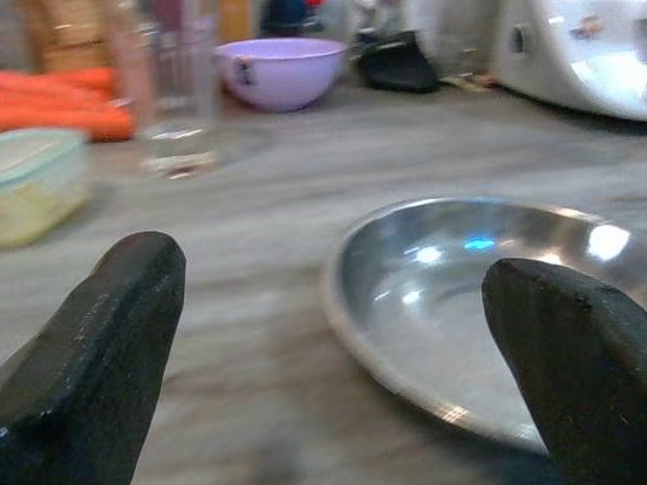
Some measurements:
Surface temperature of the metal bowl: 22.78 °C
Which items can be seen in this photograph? A metal bowl, a purple bowl, a clear glass, carrot-like orange items, a lidded container and a white appliance are visible on a countertop.
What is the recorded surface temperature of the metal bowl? The recorded surface temperature of the metal bowl is 22.78 °C.
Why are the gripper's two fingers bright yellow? They are black, not yellow.
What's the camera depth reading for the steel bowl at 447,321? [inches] 8.3 inches
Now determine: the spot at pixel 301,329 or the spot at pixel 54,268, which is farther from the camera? the spot at pixel 54,268
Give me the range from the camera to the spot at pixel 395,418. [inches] 6.5 inches
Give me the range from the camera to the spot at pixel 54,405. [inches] 2.1 inches
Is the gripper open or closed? The gripper is open.
